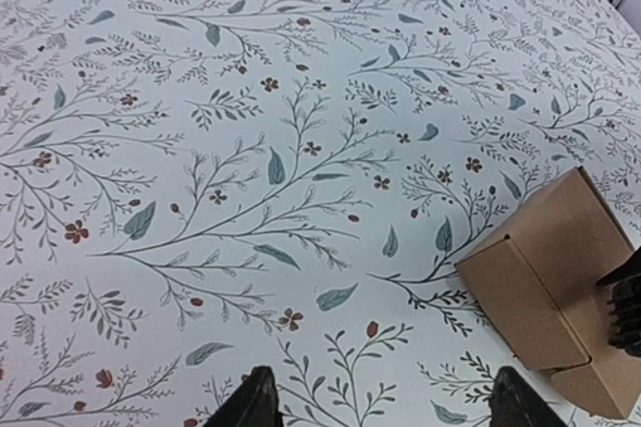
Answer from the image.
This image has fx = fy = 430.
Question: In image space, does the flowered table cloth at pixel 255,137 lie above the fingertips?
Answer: yes

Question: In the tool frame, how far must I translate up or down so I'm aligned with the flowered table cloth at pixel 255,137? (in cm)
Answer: down: 3.1 cm

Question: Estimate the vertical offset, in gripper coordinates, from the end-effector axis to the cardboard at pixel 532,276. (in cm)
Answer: down: 7.8 cm

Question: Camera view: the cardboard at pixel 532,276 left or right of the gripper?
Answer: right

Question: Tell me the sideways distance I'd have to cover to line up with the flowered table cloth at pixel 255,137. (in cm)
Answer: left: 10.5 cm

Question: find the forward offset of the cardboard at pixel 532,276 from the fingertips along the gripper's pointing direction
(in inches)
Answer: 5.4 in

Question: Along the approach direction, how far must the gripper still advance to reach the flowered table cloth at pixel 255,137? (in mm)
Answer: 252 mm

